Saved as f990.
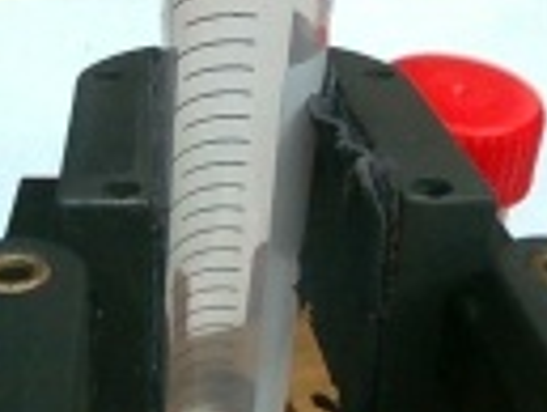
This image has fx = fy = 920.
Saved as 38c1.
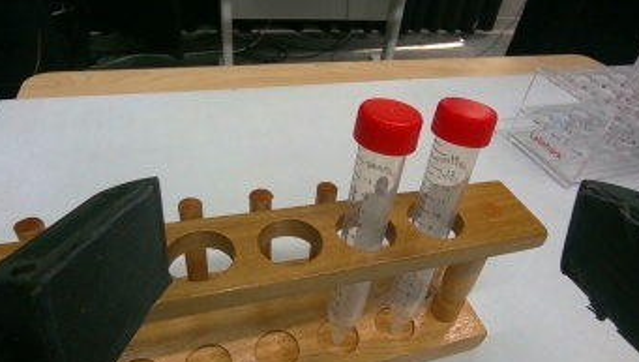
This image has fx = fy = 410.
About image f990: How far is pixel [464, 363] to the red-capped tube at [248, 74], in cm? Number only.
2.9

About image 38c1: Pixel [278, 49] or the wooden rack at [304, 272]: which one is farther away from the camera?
pixel [278, 49]

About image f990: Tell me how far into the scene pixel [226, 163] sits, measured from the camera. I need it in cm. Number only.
8.1

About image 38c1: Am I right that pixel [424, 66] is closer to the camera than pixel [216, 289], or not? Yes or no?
No

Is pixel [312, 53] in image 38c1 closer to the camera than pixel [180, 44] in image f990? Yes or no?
No

